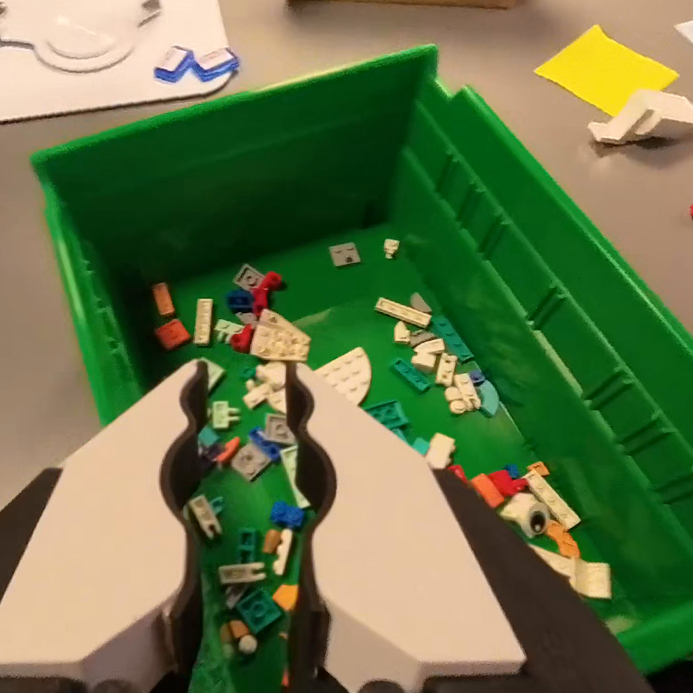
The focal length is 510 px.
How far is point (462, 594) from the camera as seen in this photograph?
72mm

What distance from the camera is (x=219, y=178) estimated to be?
28.8 centimetres

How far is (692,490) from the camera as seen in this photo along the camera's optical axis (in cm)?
22.1

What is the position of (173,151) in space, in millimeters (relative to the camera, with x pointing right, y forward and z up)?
(-89, 263, 96)

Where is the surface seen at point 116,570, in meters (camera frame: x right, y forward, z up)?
(-0.033, 0.066, -0.033)

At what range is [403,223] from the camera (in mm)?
353

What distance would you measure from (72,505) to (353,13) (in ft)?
1.72

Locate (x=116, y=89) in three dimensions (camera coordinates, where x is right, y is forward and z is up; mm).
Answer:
(-184, 412, 200)

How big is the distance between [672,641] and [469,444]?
0.12 metres

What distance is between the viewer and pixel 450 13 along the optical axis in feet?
1.67

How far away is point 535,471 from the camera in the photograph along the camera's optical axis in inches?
11.21

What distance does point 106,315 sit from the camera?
0.23 m

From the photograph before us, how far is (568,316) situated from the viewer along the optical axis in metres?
0.26

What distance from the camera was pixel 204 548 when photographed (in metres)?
0.24
